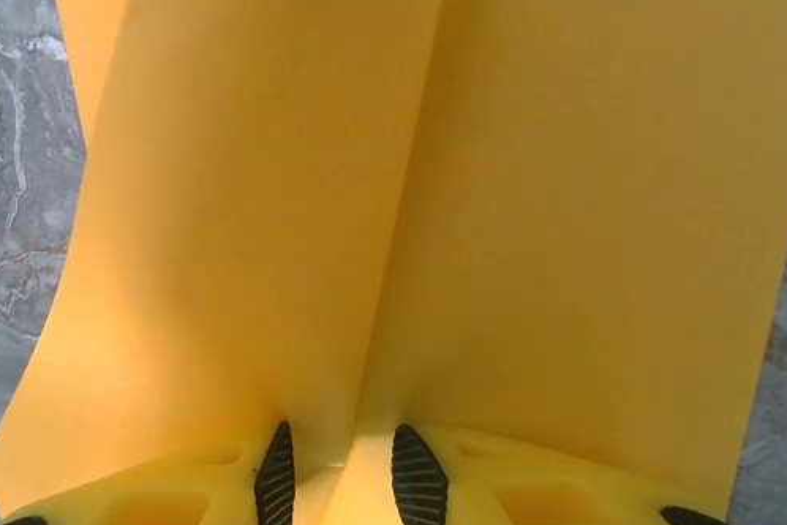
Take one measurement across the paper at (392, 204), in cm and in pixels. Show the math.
True size ≈ 9.1 cm
Edges: (89, 161), (782, 261)
Size in the image = sqrt((782 - 89)^2 + (261 - 161)^2) = 700 px
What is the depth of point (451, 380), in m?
0.082
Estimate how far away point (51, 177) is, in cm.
10.8
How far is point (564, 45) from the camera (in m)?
0.063
